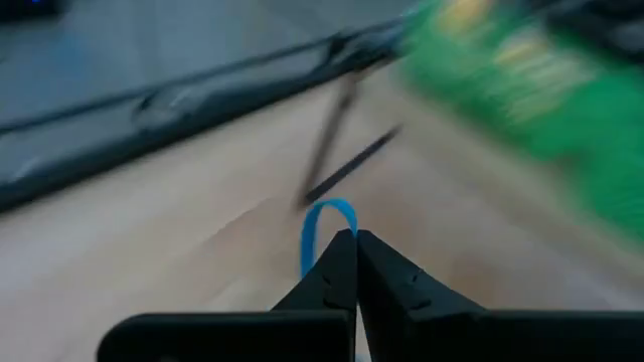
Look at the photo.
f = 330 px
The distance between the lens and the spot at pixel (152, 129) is 33.6 centimetres.
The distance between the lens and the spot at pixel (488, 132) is 24.8 centimetres.
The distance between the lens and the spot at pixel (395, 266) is 7.7 centimetres.
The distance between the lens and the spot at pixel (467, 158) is 22.4 centimetres.
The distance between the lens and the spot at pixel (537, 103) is 21.3 centimetres.
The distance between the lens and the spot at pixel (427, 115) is 24.7 centimetres.
